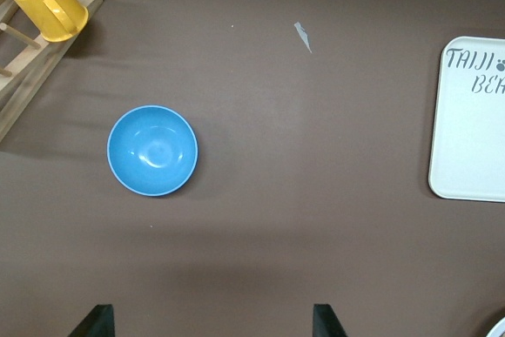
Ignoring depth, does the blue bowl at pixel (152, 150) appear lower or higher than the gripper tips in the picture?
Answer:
higher
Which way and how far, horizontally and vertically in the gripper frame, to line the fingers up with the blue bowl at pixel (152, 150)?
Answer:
12.4 cm to the left / 8.3 cm up
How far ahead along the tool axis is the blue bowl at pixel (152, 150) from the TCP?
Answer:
around 38.4 cm
